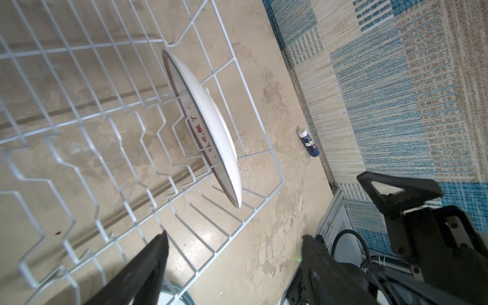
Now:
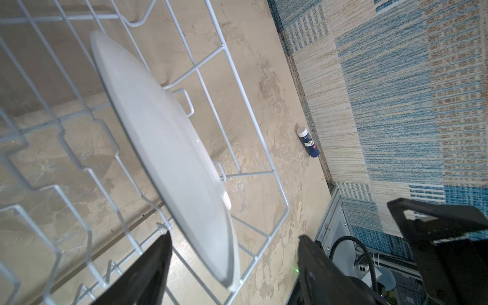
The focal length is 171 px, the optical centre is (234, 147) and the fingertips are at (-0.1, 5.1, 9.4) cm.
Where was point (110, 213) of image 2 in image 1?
[149, 177]
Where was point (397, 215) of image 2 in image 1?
[367, 187]
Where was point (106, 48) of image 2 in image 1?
[176, 57]
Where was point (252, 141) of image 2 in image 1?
[257, 136]
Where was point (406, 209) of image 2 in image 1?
[371, 180]
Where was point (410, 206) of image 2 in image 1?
[373, 178]
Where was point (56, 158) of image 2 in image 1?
[119, 133]
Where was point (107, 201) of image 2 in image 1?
[149, 167]
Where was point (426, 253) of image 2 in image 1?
[396, 221]
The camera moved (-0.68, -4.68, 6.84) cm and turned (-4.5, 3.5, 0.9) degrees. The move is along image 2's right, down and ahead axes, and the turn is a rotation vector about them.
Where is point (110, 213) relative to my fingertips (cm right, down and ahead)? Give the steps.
In image 1: (149, 177)
Lens distortion: small
With the camera's turn undone = (149, 177) rotated by (4.5, -3.5, -0.9) degrees = (137, 166)
Parallax in y = 166 - 213 = -47 px
Pixels from centre = 166 - 147 = 19 px
Depth = (focal length * move down - pixels from centre * move ahead) / parallax = (171 * (-4.68) - 19 * 6.84) / (-47) = (-800.28 - 129.96) / (-47) = -930.24 / (-47) = 19.8 cm
Right of the camera: about -14.3 cm
Down from the camera: about 7.2 cm
From the fingertips = (right, down, depth) - fingertips = (-14.3, 7.2, 19.8) - (-0.1, 5.1, 9.4) = (-14.2, 2.1, 10.4) cm
Would closing now pinch that exact spot? no
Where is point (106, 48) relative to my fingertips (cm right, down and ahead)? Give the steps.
In image 1: (176, 57)
Lens distortion: small
With the camera's turn undone = (176, 57) rotated by (4.5, -3.5, -0.9) degrees = (159, 38)
Parallax in x = 159 - 106 = 53 px
Pixels from centre = 159 - 234 = -75 px
Depth = (focal length * move right - pixels from centre * move ahead) / parallax = (171 * (-0.68) - (-75) * 6.84) / 53 = (-116.28 - (-513)) / 53 = 396.72 / 53 = 7.5 cm
Right of the camera: about -5.6 cm
Down from the camera: about -4.1 cm
From the fingertips = (right, down, depth) - fingertips = (-5.6, -4.1, 7.5) - (-0.1, 5.1, 9.4) = (-5.5, -9.2, -1.9) cm
Would closing now pinch that exact spot? no
